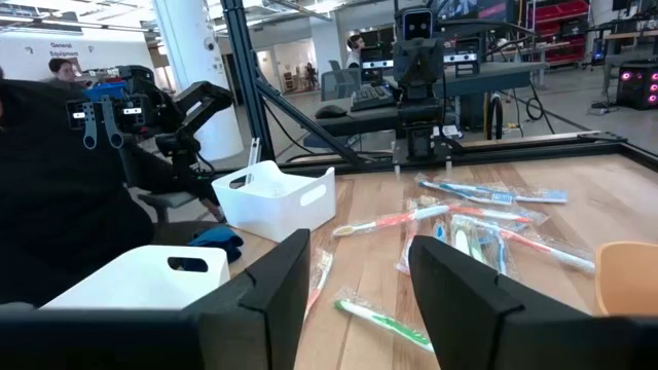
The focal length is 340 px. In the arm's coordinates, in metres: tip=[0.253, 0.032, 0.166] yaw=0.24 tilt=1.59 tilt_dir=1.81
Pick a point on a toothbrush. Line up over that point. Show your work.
Toothbrush: pixel (343, 304)
Where the gripper would land: below the picture
Error right in the picture ~ -0.024 m
Error up in the picture ~ 0.193 m
Picture right, in the arm's axes = (cos(yaw), sin(yaw)) = (cos(0.24), sin(0.24)) = (0.971, 0.238)
Picture up, in the arm's axes = (-sin(yaw), cos(yaw)) = (-0.238, 0.971)
Move = error right * picture right + error up * picture up = -0.024 * (0.971, 0.238) + 0.193 * (-0.238, 0.971) = (-0.069, 0.182) m
Goal = tip + move = (0.253, 0.032) + (-0.069, 0.182) = (0.184, 0.214) m
Distance to move = sqrt((-0.069)**2 + 0.182**2) = 0.195 m
Lined up before moving (within 0.02 m)? 0.195 >= 0.02, so no
